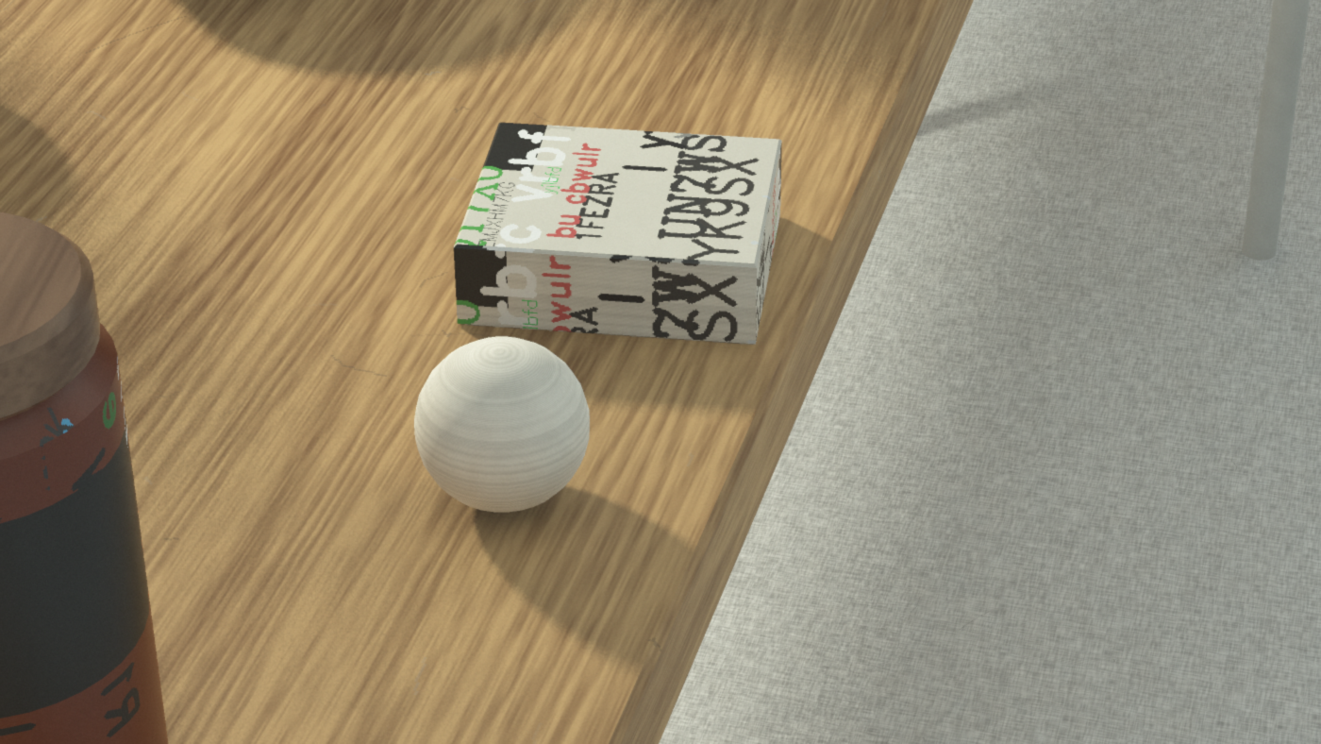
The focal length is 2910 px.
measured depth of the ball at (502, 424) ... 27.1 inches
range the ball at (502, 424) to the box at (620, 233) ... 4.1 inches
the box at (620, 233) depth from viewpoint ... 30.5 inches
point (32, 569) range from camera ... 20.8 inches
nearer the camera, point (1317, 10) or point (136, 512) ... Point (136, 512)
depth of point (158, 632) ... 26.7 inches
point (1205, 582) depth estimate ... 80.5 inches
